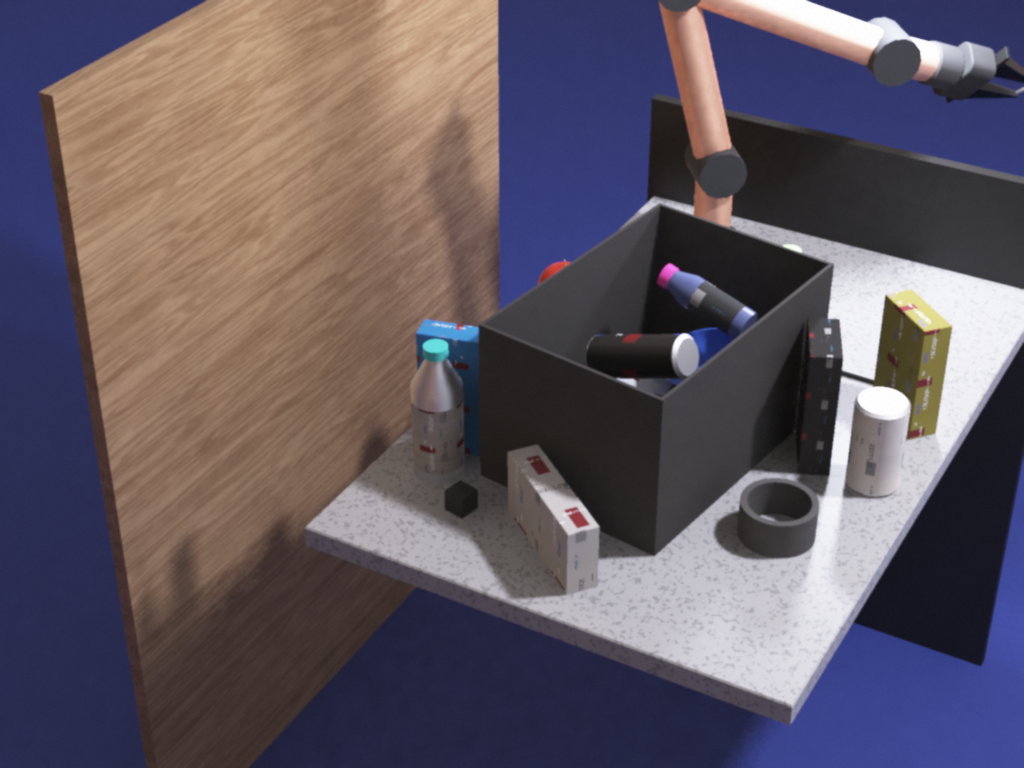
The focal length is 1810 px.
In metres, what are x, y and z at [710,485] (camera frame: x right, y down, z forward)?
(0.238, 0.122, 2.171)

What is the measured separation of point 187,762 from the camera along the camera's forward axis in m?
2.64

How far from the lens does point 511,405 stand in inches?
84.66

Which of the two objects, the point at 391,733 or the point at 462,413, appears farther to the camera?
the point at 391,733

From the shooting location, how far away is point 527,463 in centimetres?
211.8

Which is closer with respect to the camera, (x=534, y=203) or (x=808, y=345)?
(x=808, y=345)

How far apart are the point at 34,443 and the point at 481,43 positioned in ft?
4.25

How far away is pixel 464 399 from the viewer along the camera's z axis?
2236 millimetres

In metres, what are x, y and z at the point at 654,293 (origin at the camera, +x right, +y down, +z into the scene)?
(0.192, -0.122, 2.438)

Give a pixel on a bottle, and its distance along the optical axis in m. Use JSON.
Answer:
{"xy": [707, 301], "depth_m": 2.242}

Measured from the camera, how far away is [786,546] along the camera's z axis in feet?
6.89

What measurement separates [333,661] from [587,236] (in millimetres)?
1550

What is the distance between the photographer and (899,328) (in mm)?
2272

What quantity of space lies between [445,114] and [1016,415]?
0.98m

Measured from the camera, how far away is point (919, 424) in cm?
229.7

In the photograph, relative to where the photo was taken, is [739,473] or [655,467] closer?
[655,467]

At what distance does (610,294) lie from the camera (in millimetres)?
2342

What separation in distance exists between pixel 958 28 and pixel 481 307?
2.68 m
